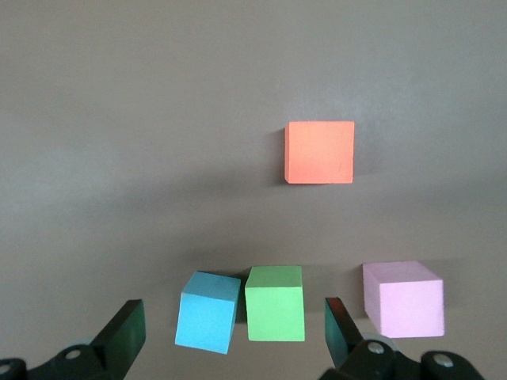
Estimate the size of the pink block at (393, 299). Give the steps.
Real span ≈ 8.1 cm
Edge pixels: (364, 300), (443, 298)
Span in pixels = √((443 - 364)² + (300 - 298)²) = 79 px
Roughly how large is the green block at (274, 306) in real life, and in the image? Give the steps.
Real span ≈ 7.9 cm
Edge pixels: (273, 266), (276, 341)
Span in pixels = √((276 - 273)² + (341 - 266)²) = 75 px
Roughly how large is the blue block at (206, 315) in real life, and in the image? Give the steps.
Real span ≈ 8.1 cm
Edge pixels: (201, 349), (214, 274)
Span in pixels = √((214 - 201)² + (349 - 274)²) = 76 px
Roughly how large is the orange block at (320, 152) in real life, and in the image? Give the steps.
Real span ≈ 6.4 cm
Edge pixels: (285, 152), (352, 152)
Span in pixels = 352 - 285 = 67 px
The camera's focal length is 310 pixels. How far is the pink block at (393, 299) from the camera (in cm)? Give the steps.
Depth = focal length × real span / span in pixels = 310 × 8.1 / 79 = 31.8 cm
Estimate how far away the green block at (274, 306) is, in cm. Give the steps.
Depth = focal length × real span / span in pixels = 310 × 7.9 / 75 = 32.7 cm
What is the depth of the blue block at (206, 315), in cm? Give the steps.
Depth = focal length × real span / span in pixels = 310 × 8.1 / 76 = 33.0 cm
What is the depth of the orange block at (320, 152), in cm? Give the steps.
Depth = focal length × real span / span in pixels = 310 × 6.4 / 67 = 29.6 cm
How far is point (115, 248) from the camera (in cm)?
38.4
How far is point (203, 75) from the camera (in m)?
0.350
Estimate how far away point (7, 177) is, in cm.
38.3
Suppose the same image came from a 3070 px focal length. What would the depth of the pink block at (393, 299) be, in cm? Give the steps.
Depth = focal length × real span / span in pixels = 3070 × 8.1 / 79 = 314.8 cm
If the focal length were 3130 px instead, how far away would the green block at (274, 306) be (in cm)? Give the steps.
Depth = focal length × real span / span in pixels = 3130 × 7.9 / 75 = 329.7 cm
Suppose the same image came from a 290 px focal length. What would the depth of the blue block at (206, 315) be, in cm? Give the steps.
Depth = focal length × real span / span in pixels = 290 × 8.1 / 76 = 30.9 cm
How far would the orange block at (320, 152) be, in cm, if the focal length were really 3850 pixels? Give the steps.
Depth = focal length × real span / span in pixels = 3850 × 6.4 / 67 = 367.8 cm
